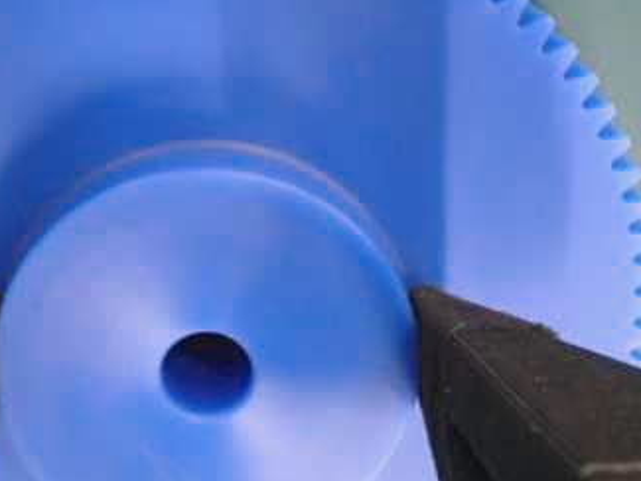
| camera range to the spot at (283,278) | 16.2cm |
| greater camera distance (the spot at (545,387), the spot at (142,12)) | the spot at (142,12) |
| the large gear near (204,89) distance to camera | 16.3cm |
